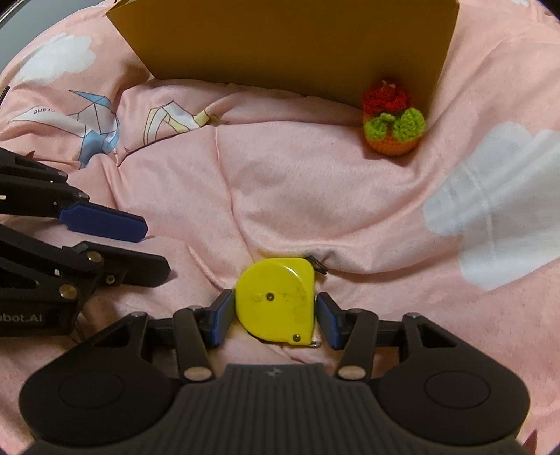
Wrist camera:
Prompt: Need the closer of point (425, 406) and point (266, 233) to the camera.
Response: point (425, 406)

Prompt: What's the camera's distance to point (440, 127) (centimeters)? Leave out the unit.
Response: 13.8

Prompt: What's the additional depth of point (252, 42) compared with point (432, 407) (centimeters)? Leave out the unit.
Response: 11.8

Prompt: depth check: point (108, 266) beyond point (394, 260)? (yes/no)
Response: no

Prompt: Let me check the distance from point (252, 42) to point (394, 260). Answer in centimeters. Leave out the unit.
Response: 18.2

